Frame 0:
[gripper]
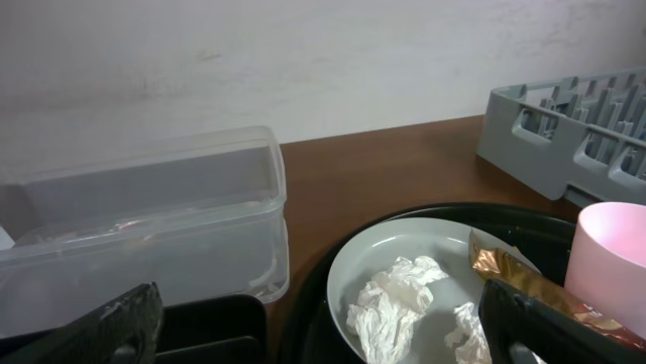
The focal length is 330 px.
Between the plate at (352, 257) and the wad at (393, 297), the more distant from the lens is the plate.
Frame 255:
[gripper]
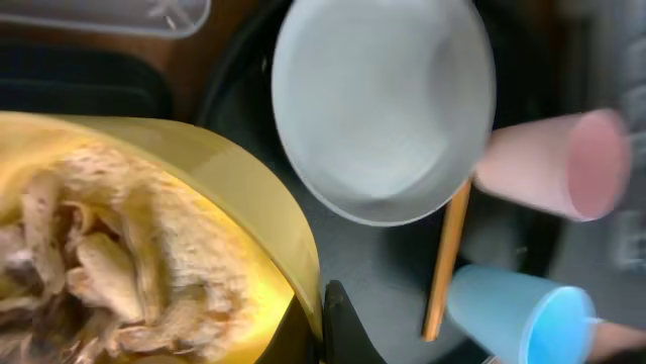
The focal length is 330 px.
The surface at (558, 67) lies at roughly 0.329 m from the camera.
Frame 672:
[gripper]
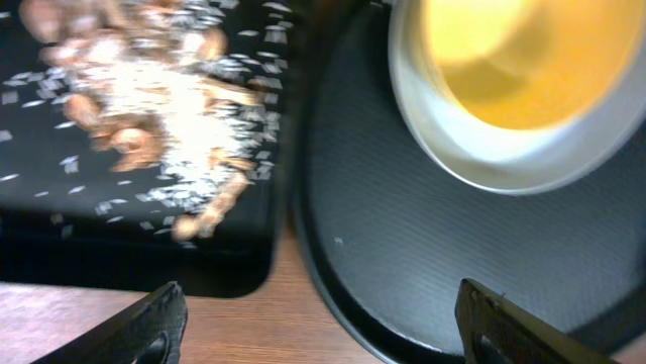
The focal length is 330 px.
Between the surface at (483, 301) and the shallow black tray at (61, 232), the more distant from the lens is the shallow black tray at (61, 232).
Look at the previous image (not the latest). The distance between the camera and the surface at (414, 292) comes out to 0.284 m.
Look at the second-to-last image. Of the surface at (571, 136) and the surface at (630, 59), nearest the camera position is the surface at (571, 136).
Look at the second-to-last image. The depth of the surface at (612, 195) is 0.245 m.
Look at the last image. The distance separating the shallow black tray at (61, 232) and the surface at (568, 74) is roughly 0.330 m.
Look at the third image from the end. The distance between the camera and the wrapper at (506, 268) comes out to 0.276 m.
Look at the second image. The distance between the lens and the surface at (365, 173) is 0.250 m.
